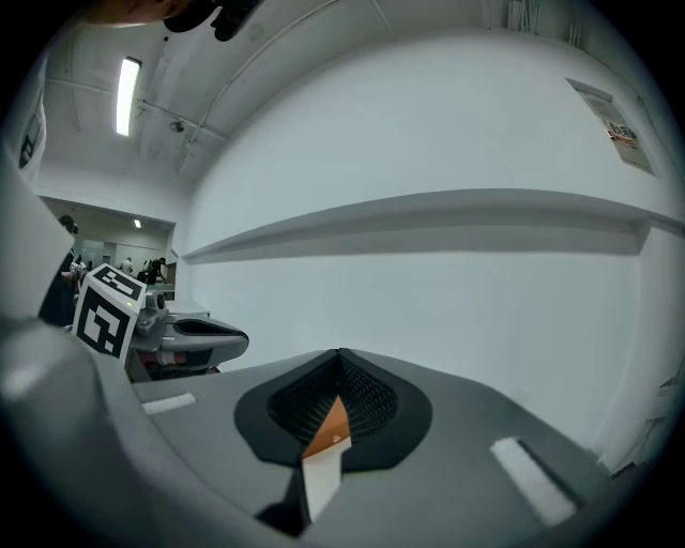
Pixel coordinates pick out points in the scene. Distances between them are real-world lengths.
- d(the spot at (x=337, y=290), the spot at (x=328, y=161)): 0.564 m
- estimated depth of the spot at (x=286, y=302): 0.884 m
- the spot at (x=328, y=161) camera depth: 0.597 m
